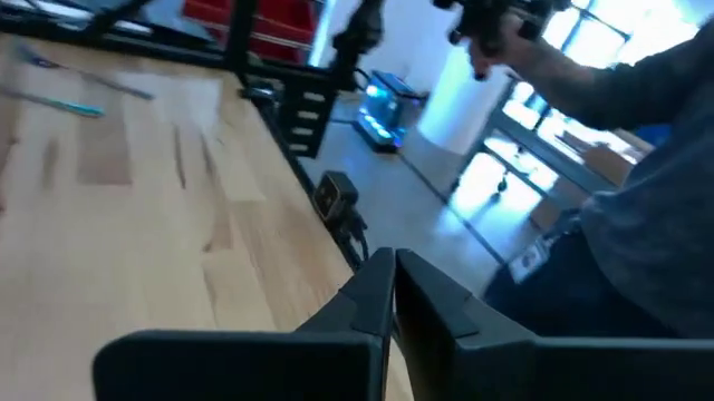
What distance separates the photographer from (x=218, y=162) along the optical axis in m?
0.44

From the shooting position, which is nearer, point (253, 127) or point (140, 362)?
point (140, 362)

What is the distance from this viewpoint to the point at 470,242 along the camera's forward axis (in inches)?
90.73

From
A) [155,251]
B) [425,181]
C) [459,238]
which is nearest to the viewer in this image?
[155,251]

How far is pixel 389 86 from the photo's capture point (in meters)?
3.02

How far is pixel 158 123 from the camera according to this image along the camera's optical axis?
1.512 ft

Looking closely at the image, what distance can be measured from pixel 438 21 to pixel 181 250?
135.90 inches

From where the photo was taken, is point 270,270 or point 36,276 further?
point 270,270

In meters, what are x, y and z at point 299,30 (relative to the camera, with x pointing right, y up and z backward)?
(-0.436, 1.251, -2.582)

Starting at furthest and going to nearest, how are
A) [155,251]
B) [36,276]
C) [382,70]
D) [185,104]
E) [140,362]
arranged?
[382,70] > [185,104] > [155,251] > [36,276] > [140,362]

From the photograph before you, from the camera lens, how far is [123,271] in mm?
281

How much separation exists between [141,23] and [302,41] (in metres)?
2.16

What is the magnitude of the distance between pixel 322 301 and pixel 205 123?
32.3 cm

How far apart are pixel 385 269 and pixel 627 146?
2.96 metres

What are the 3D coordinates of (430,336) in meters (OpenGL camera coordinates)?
(0.014, -0.027, -0.072)

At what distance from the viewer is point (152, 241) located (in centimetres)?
31.3

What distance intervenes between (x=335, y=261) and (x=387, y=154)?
8.663 ft

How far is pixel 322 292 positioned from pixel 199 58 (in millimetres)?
530

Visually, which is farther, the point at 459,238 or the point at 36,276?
the point at 459,238

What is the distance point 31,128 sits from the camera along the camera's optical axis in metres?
0.37

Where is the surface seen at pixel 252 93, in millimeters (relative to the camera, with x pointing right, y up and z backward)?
(-184, 191, -615)

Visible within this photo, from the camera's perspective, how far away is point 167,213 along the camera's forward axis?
34.5cm

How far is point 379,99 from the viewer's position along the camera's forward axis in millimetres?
3091
